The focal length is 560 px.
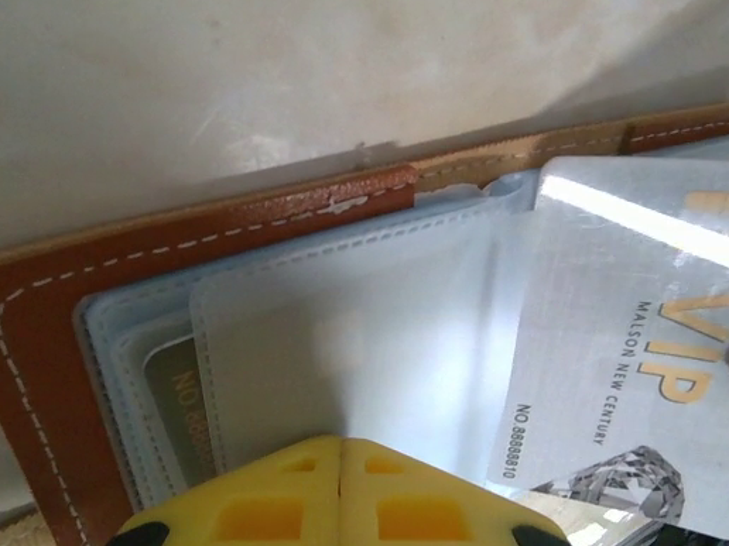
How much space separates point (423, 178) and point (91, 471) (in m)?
0.062

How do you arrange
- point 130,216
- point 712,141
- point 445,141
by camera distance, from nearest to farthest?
point 130,216
point 445,141
point 712,141

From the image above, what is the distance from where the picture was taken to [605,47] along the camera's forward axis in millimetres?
91

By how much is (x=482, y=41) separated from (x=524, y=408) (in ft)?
0.231

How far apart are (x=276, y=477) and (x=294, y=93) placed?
0.165 ft

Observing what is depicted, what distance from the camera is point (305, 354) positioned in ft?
0.262

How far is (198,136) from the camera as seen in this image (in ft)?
0.205

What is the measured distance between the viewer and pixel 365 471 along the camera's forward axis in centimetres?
7.8

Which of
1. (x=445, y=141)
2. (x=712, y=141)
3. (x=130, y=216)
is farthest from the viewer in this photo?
(x=712, y=141)

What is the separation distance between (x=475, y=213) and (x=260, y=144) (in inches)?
1.35

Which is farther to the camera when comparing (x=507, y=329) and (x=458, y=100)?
(x=507, y=329)

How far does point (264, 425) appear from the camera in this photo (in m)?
0.082

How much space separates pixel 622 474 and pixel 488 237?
0.067m

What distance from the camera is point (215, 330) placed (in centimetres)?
7.0

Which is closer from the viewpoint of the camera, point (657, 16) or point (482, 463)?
point (657, 16)

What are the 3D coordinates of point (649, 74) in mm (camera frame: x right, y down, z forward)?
(51, -36, 101)

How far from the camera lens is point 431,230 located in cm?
8.1

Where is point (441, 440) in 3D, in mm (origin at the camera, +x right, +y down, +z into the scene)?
(15, 33, 109)

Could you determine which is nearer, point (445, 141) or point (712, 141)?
point (445, 141)

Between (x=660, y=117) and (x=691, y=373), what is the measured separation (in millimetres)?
47

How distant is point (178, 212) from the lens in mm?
65

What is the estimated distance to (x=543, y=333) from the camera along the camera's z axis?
4.07 inches

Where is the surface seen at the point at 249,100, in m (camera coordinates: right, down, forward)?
(-0.013, -0.020, 0.064)
